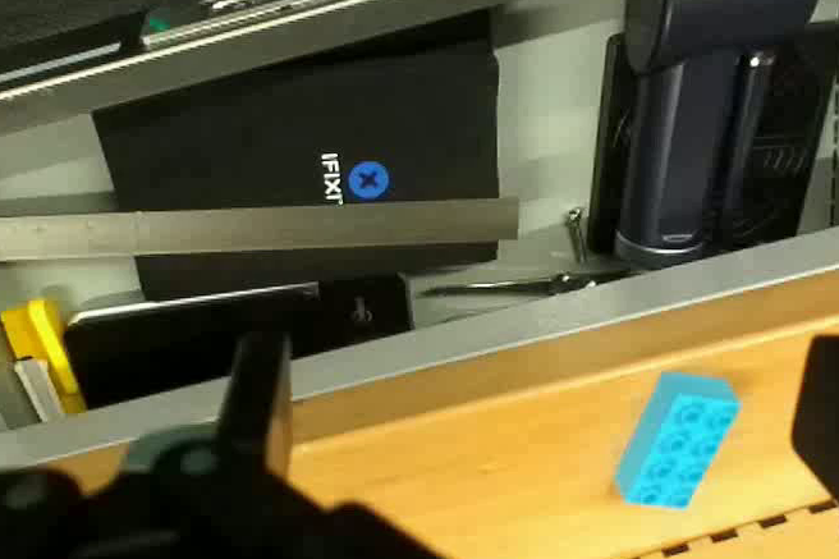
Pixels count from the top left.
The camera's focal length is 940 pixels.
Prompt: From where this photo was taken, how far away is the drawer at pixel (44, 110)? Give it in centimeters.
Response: Around 44.9 centimeters.

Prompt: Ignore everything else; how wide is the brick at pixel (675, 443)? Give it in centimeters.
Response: 4.0 centimeters

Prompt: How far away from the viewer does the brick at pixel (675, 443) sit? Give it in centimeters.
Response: 45.2 centimeters from the camera.

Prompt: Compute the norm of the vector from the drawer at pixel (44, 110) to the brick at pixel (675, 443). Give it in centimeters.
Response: Approximately 34.3 centimeters.

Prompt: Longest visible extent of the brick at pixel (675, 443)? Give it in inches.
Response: About 2.9 inches, I think.

